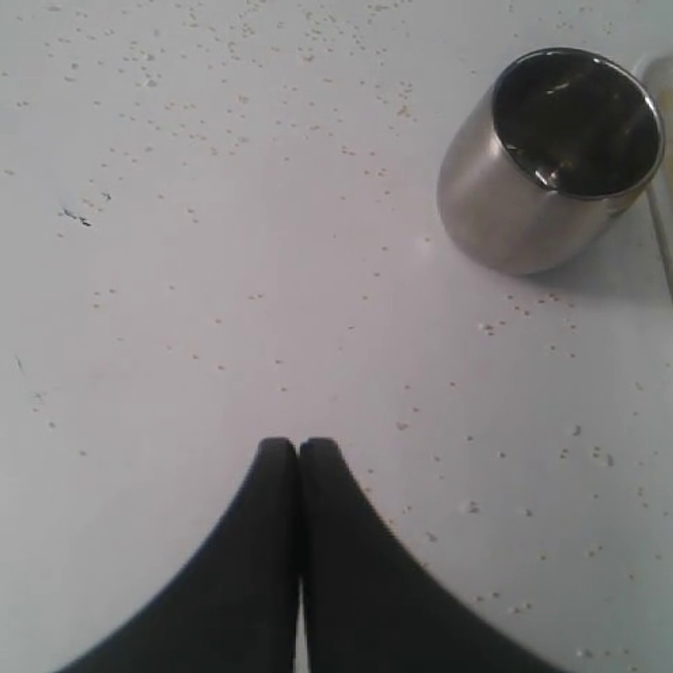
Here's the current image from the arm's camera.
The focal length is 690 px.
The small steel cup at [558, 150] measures 63 millimetres across.
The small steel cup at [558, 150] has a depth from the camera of 297 millimetres.
